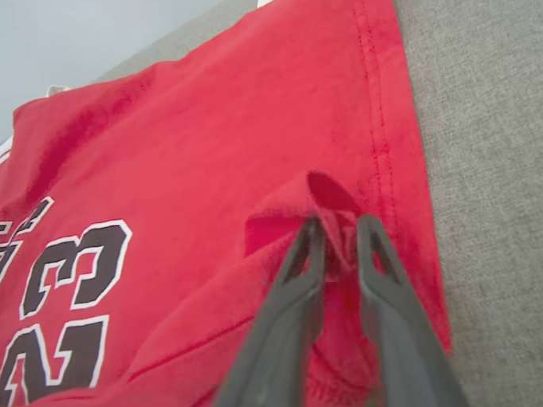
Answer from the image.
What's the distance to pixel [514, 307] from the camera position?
9.4cm
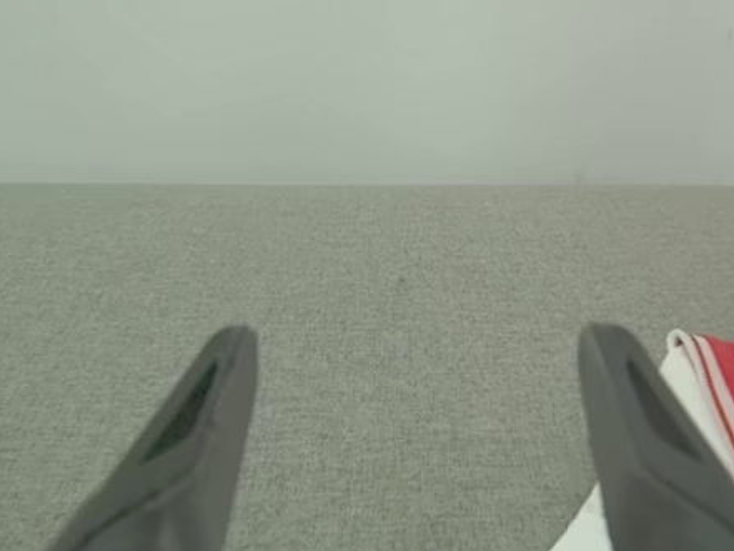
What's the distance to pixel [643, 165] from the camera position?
56.2cm
